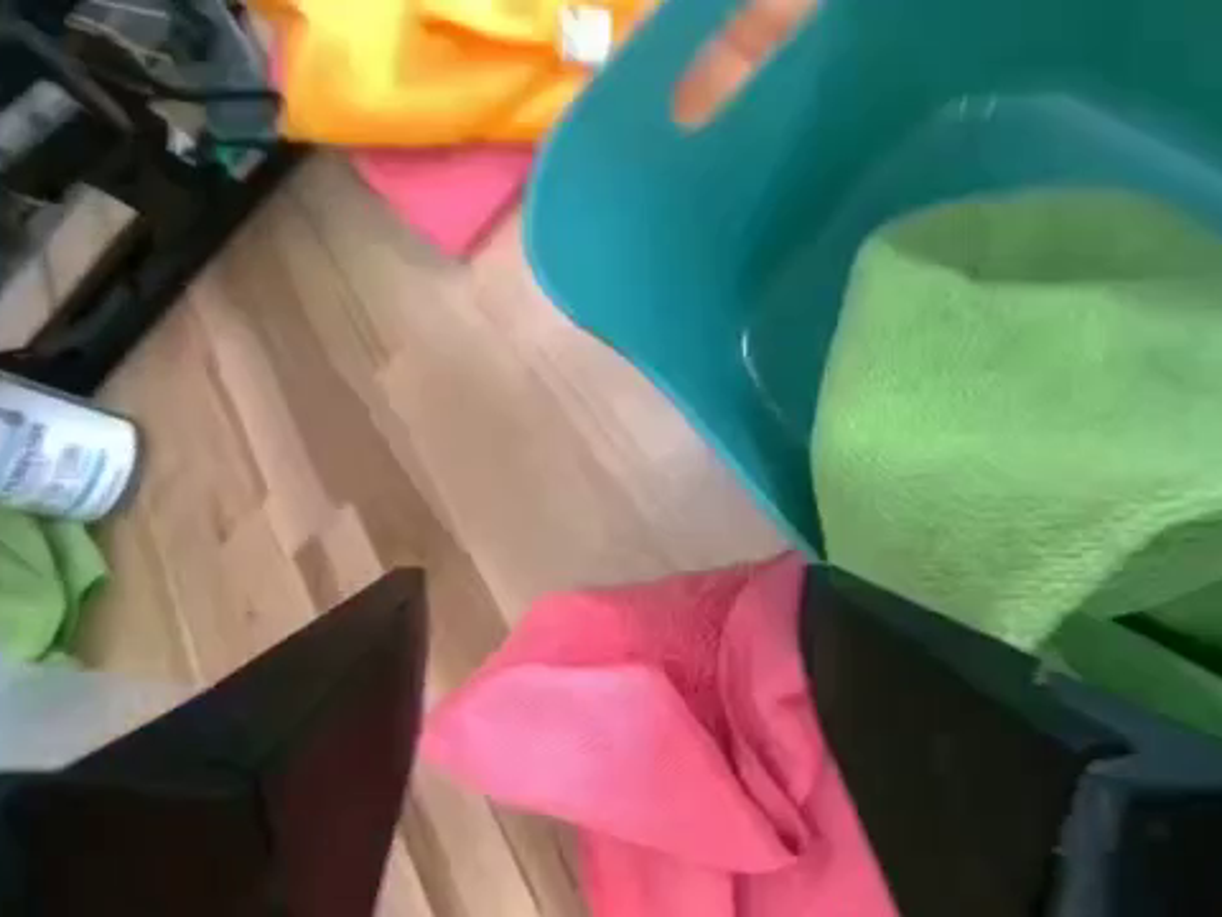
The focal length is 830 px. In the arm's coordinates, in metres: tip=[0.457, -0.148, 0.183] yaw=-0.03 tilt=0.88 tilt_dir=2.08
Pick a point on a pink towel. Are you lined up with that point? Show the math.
Pink towel: pixel (647, 714)
Going straight down, the gripper lands at: (897, 700)
Gap right in the image ≈ -0.063 m
Gap up in the image ≈ -0.004 m
Image right, in the arm's axes = (cos(yaw), sin(yaw)) = (cos(-0.03), sin(-0.03)) = (1.000, -0.030)
Image up, in the arm's axes = (-sin(yaw), cos(yaw)) = (0.030, 1.000)
Move = gap right · image right + gap up · image up = -0.063 · (1.000, -0.030) + (-0.004) · (0.030, 1.000) = (-0.063, -0.002) m
Goal = tip + move = (0.457, -0.148) + (-0.063, -0.002) = (0.394, -0.150) m
Distance to move = √((-0.063)² + (-0.002)²) = 0.063 m
Lined up (within 0.02 m)? 0.063 ≥ 0.02, so no
